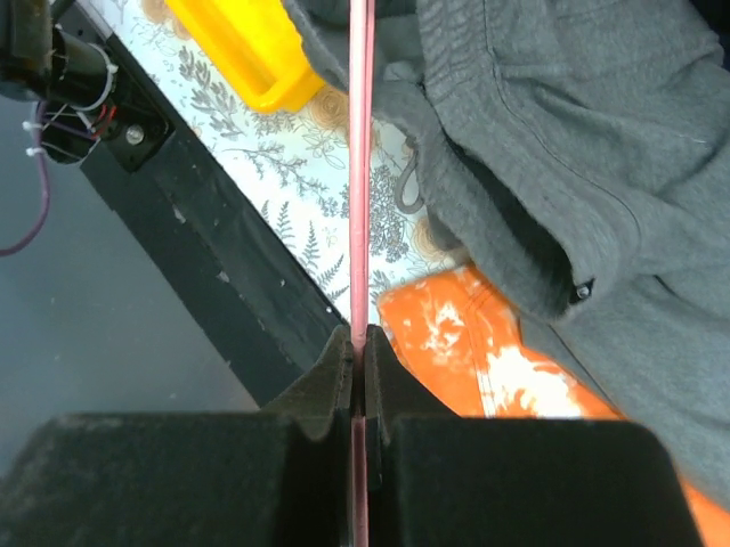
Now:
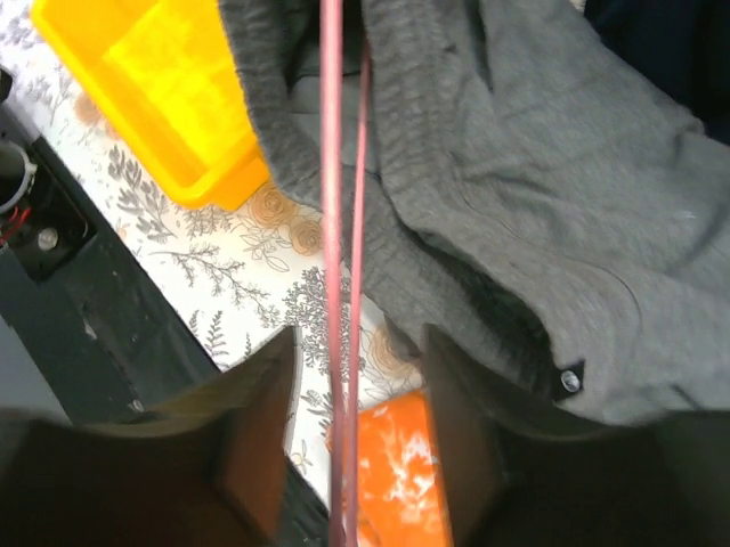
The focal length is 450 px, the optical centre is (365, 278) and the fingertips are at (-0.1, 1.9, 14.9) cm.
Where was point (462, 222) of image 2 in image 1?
[501, 141]
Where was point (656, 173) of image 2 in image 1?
[662, 98]
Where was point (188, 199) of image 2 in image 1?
[262, 106]
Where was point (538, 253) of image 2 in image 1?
[566, 182]
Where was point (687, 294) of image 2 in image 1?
[676, 218]
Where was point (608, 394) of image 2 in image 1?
[609, 292]
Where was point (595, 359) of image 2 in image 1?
[603, 275]
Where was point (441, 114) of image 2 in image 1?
[487, 12]
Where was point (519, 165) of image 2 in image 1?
[558, 75]
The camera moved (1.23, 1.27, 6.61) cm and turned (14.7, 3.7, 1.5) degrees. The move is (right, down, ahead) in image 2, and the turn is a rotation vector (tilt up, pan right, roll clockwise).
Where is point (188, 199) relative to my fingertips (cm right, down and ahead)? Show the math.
In image 1: (262, 106)
Lens distortion: small
Without the rotation = (262, 106) rotated by (-14.7, -3.7, -1.5) degrees = (235, 230)
Parallax in x = 235 − 188 = 47 px
Pixels from centre = 235 − 365 = -130 px
Depth = (focal length × move right − pixels from centre × move ahead) / parallax = (450 × 1.23 − (-130) × 6.61) / 47 = (553.5 − (-859.3)) / 47 = 1412.8 / 47 = 30.1 cm
Right of the camera = (x − centre x) × depth / focal length = (188 − 365) × 30.1 / 450 = -11.8 cm
Down from the camera = (y − centre y) × depth / focal length = (199 − 278) × 30.1 / 450 = -5.3 cm
Offset = (right, down, depth) − fingertips = (-11.8, -5.3, 30.1) − (-0.1, 1.9, 14.9) = (-11.7, -7.2, 15.2) cm
Is that point where the fingertips would close? no
